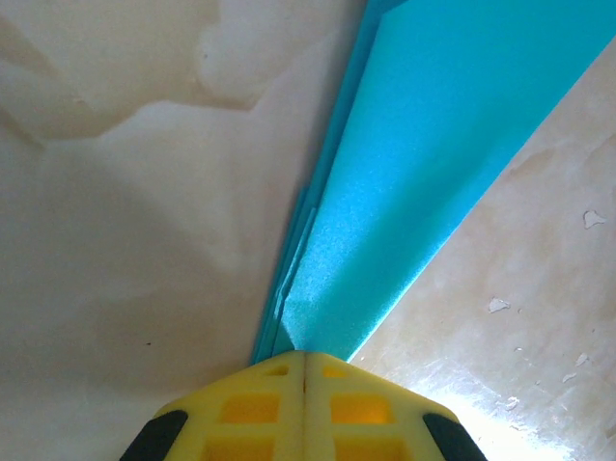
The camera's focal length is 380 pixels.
**Guess how far the spot at x=470, y=111 is from the lens.
Options: 9.2 cm | 41.8 cm | 15.2 cm | 25.2 cm**
9.2 cm

**please estimate depth for the spot at x=607, y=265
Options: 15.8 cm | 30.1 cm**
15.8 cm

**Checking: how far is the spot at x=360, y=352 from my camera right now?
Options: 10.3 cm | 19.6 cm**
10.3 cm

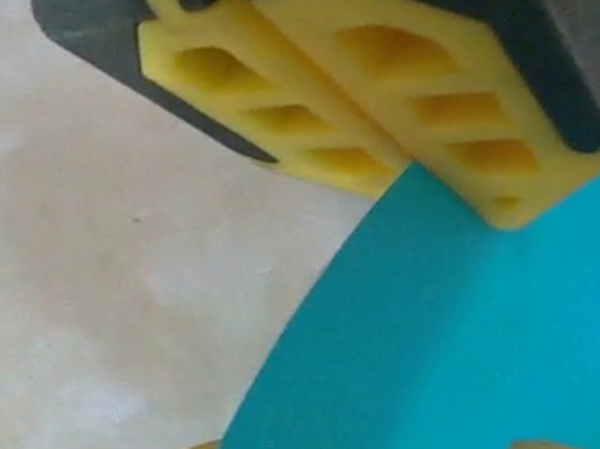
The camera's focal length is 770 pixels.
**Guess how far the spot at x=489, y=8 is from the lens.
Options: 5.8 cm | 3.6 cm | 9.4 cm**
5.8 cm

**please estimate depth for the spot at x=199, y=148
Options: 16.3 cm | 7.6 cm**
16.3 cm

**Checking: how far is the spot at x=532, y=206 from my camera right now?
Options: 9.4 cm | 5.2 cm**
9.4 cm

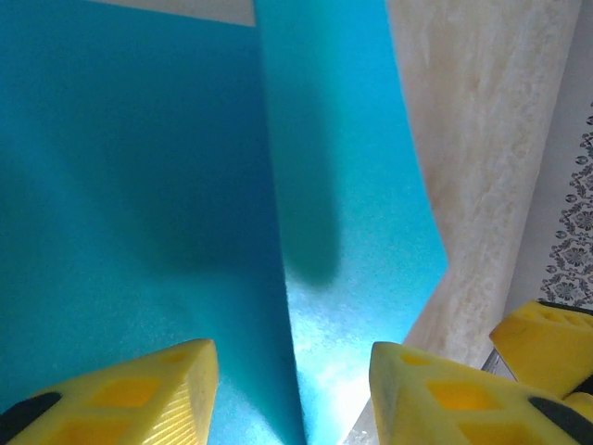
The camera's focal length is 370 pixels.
**Guess how far the spot at x=194, y=180 is from the lens.
Options: 17.5 cm | 9.0 cm**
9.0 cm

**please estimate depth for the spot at x=171, y=343
Options: 43.1 cm | 4.5 cm | 9.6 cm | 20.3 cm**
9.6 cm

**Checking: how far is the spot at x=245, y=425 from my camera right now?
Options: 25.5 cm | 12.9 cm**
12.9 cm

